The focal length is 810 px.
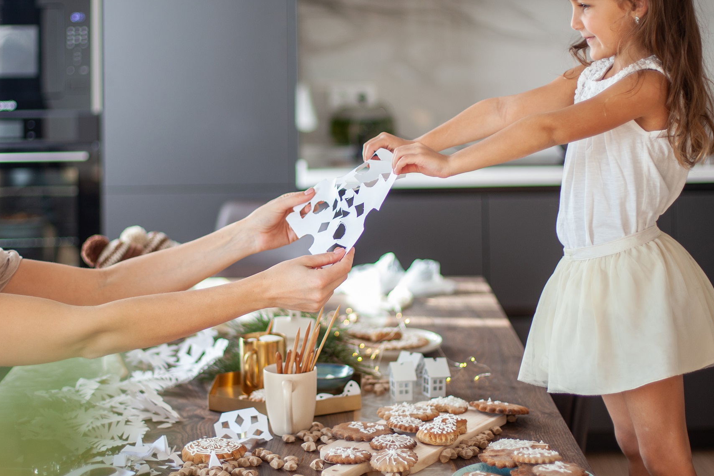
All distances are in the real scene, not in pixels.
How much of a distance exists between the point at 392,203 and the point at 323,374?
6.37 feet

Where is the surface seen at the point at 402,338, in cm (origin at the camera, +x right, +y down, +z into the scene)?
(9, 20, 161)

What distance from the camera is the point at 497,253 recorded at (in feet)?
10.6

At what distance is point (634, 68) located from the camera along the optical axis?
1437 millimetres

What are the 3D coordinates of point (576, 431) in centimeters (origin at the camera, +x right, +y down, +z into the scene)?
(49, 44, 189)

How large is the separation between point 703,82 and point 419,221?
1.83 m

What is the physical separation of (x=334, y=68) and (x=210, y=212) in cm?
107

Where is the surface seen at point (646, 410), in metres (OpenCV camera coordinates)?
(0.47, 0.28, 1.38)

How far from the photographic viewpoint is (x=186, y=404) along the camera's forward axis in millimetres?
1237

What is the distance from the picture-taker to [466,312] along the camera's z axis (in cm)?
190

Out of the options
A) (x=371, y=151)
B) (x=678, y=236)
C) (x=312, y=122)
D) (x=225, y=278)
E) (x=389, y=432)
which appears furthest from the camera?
(x=312, y=122)

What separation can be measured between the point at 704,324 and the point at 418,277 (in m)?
0.84

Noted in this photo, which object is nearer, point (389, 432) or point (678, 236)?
point (389, 432)

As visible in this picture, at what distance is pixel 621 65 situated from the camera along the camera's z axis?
4.96ft

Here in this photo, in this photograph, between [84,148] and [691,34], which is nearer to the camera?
[691,34]

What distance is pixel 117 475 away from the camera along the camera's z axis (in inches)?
37.1

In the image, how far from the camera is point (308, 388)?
1106 mm

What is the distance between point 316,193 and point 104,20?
224 centimetres

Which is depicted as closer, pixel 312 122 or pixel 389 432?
pixel 389 432

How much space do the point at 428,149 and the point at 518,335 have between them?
2.24 metres

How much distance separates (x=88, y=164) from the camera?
3236 mm

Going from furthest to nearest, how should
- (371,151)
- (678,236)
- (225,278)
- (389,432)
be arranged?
(678,236) > (225,278) > (371,151) > (389,432)

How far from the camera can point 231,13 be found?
3.23m
